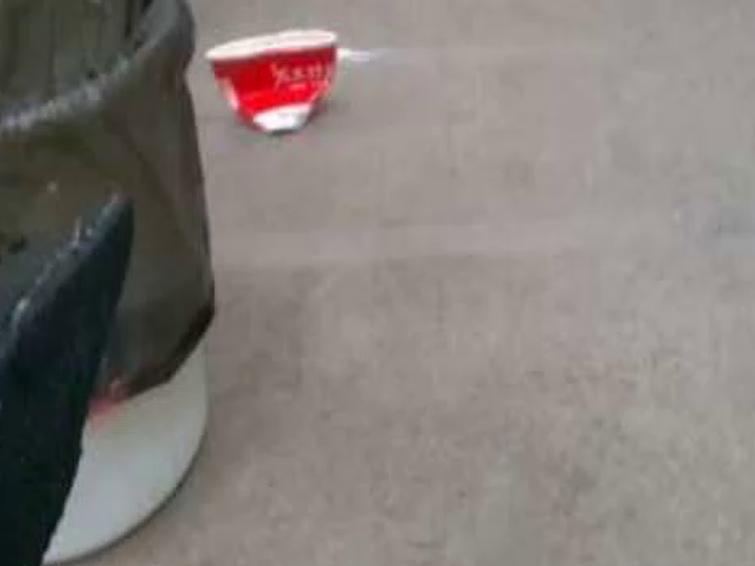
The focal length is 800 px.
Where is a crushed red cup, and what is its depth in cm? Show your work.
Pixel: (275, 76)
Endpoints: (223, 93), (334, 72)
Span in the image = sqrt((334 - 223)**2 + (93 - 72)**2) = 113 px
Real span ~ 13.5 cm
Distance from the camera = focal length * real span / span in the image = 800 * 13.5 / 113 = 95.6 cm
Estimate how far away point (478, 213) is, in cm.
78.7
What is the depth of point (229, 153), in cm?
93.5
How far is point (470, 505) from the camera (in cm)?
52.1
